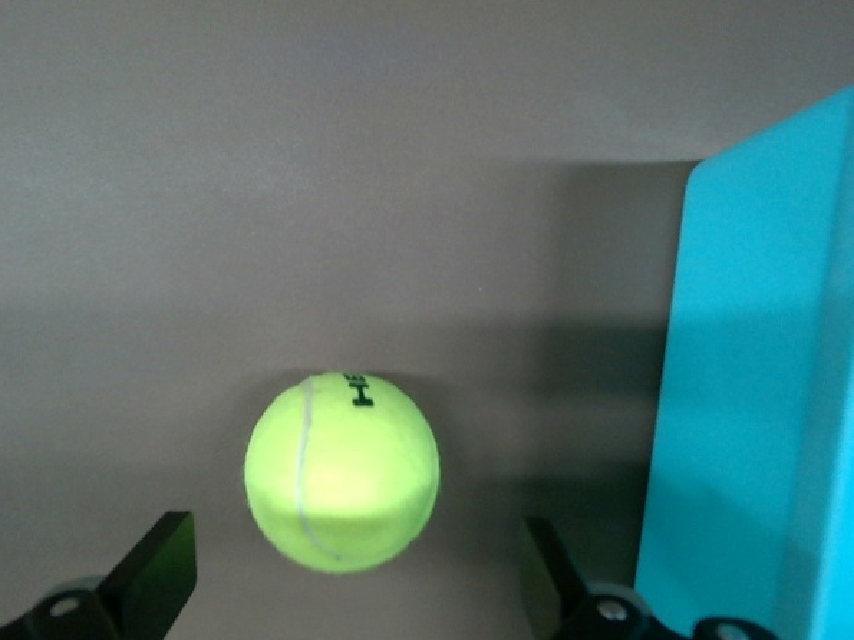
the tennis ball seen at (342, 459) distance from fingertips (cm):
2
